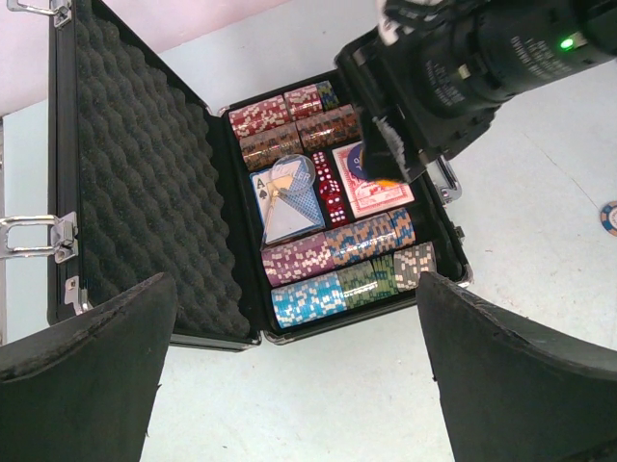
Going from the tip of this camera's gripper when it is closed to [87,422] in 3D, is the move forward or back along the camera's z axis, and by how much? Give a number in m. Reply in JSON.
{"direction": "back", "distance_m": 0.063}

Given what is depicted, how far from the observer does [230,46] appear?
603 mm

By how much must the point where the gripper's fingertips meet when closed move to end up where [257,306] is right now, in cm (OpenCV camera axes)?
(-4.5, 5.6, 25.6)

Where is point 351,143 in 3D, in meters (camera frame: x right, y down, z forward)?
(0.049, -0.101, 0.480)

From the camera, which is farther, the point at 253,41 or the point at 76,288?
the point at 253,41

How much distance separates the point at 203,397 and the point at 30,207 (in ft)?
1.192

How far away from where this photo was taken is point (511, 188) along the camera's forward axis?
0.454 metres

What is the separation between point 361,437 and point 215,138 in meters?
0.358

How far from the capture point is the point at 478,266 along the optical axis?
428 millimetres

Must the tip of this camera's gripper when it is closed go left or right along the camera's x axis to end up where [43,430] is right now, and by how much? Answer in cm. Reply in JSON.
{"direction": "left", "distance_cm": 4.2}

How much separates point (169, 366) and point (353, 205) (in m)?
0.262

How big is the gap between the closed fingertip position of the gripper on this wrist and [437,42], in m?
0.176

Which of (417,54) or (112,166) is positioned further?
(112,166)

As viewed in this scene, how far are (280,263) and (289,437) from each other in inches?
6.58

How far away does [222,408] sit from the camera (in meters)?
0.414

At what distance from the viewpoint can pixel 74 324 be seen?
9.5cm

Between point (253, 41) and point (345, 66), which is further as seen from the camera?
point (253, 41)

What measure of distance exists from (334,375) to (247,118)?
30.5 cm

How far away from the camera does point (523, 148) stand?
0.469m

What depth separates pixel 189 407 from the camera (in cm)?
41.9

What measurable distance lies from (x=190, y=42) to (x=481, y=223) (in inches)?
19.27

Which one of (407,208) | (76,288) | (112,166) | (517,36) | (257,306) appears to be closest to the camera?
(517,36)

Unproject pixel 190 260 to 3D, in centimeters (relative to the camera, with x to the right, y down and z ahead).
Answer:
(-10.2, 2.5, 35.6)

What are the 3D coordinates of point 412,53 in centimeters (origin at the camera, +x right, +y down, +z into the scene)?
(6.5, -11.1, 26.0)

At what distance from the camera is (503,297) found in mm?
412

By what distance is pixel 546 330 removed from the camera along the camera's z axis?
0.093m

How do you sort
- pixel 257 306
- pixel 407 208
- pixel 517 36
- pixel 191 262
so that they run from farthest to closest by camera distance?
pixel 407 208 > pixel 257 306 > pixel 191 262 > pixel 517 36
